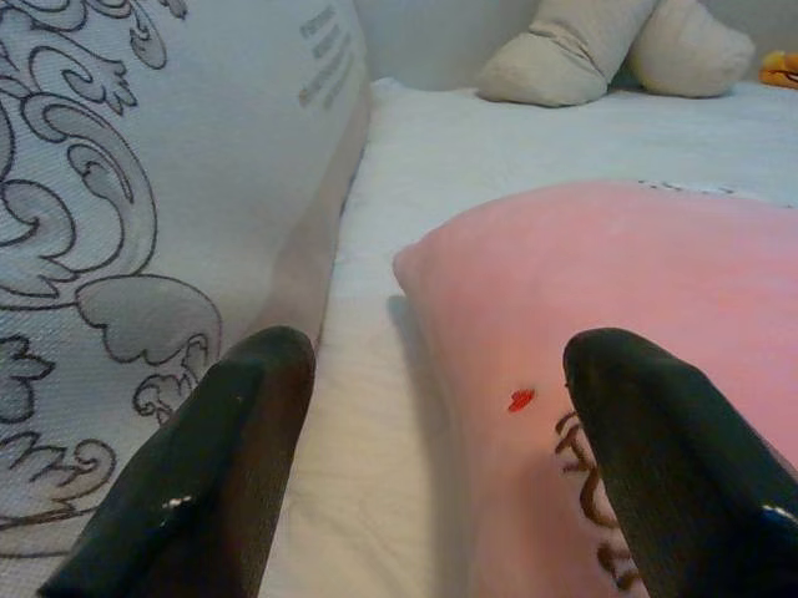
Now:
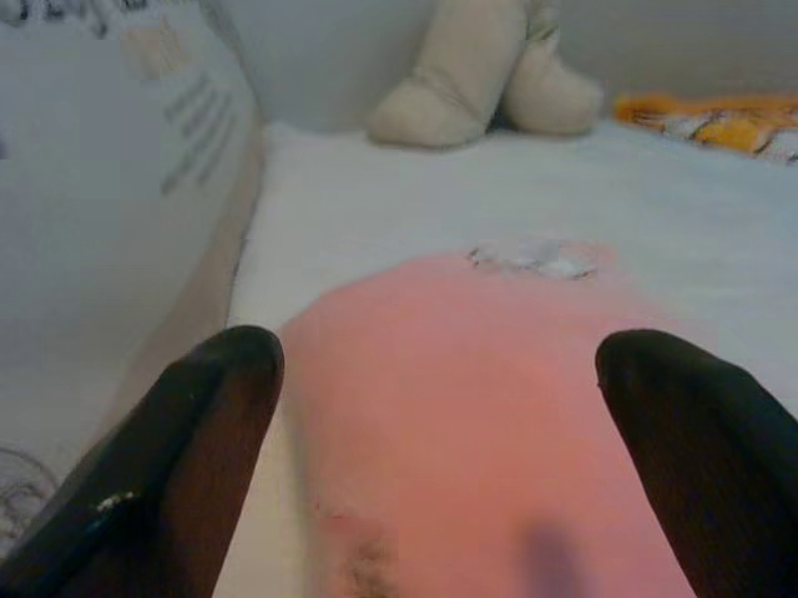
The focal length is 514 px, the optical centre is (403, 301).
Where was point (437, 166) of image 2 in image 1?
[555, 122]
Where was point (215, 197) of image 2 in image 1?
[337, 127]
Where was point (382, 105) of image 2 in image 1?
[497, 58]
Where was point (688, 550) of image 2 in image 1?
on the gripper
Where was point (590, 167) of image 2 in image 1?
[733, 129]
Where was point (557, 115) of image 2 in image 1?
[694, 73]
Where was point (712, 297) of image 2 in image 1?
out of view
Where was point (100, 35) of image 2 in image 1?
out of view
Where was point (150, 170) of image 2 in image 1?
[286, 77]
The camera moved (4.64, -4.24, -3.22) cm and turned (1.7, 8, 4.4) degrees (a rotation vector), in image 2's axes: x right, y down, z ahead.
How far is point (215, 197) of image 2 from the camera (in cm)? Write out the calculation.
Same point in image 1: (337, 127)
Lens distortion: small
With the camera's turn undone = (337, 127) rotated by (-1.7, -8, -4.4) degrees = (250, 147)
Parallax in y = 147 - 197 = -50 px
Pixels from centre = 147 - 301 = -154 px
Depth = (focal length * move down - pixels from centre * move ahead) / parallax = (514 * (-4.24) - (-154) * (-3.22)) / (-50) = (-2179.36 - 495.88) / (-50) = -2675.24 / (-50) = 53.5 cm
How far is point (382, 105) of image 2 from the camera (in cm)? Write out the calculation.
Same point in image 1: (497, 58)
Lens distortion: small
With the camera's turn undone = (497, 58) rotated by (-1.7, -8, -4.4) degrees = (406, 76)
Parallax in y = 76 - 105 = -29 px
Pixels from centre = 76 - 301 = -225 px
Depth = (focal length * move down - pixels from centre * move ahead) / parallax = (514 * (-4.24) - (-225) * (-3.22)) / (-29) = (-2179.36 - 724.5) / (-29) = -2903.86 / (-29) = 100.1 cm
